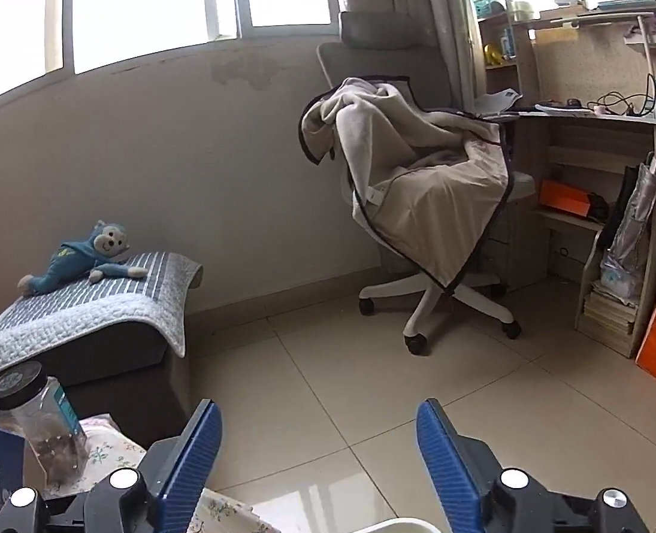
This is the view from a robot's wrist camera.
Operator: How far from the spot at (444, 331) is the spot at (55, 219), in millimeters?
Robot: 1364 mm
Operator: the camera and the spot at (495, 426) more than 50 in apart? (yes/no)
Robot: no
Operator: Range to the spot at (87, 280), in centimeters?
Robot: 82.2 cm
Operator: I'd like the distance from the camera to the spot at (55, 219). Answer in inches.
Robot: 39.8 in
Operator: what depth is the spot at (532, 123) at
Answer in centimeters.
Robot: 119.6 cm
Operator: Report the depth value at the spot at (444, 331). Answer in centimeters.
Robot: 113.9 cm
